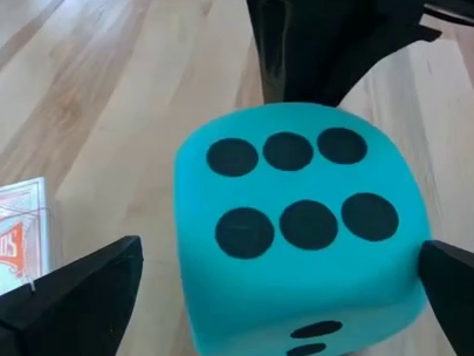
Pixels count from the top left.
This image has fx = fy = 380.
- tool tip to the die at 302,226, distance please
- ~0.4 in
